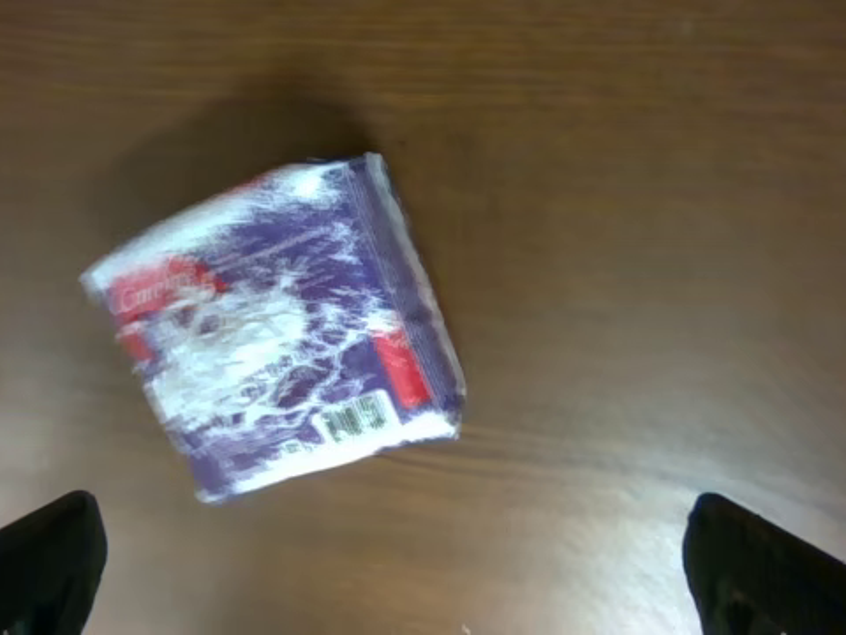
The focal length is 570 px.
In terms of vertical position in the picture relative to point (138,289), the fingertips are further down.
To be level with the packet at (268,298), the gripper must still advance 5.3 in.
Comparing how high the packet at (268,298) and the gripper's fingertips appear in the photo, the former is higher.
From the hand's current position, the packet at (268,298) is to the left.
